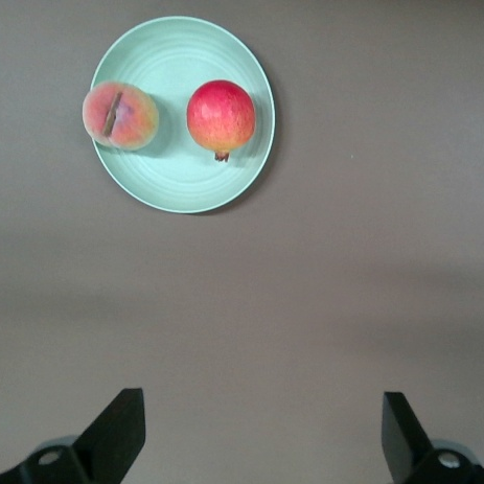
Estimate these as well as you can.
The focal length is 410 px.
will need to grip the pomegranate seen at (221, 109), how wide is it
76 mm

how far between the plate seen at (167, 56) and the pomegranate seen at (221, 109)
129 mm

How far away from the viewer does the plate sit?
495 mm

